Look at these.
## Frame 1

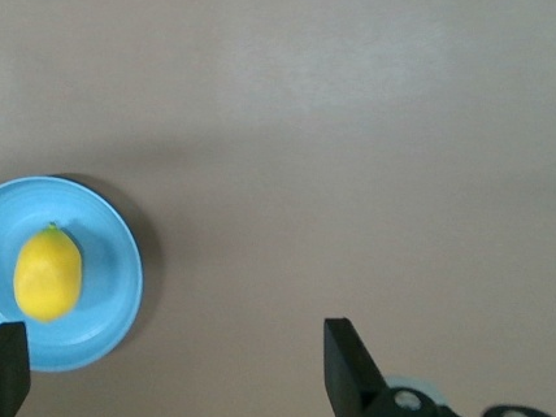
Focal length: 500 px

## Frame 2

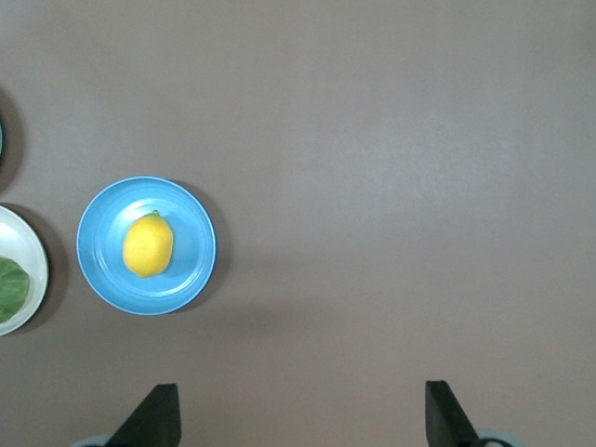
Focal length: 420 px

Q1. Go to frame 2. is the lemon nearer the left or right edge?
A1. Left.

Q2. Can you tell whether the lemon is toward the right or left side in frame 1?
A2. Left.

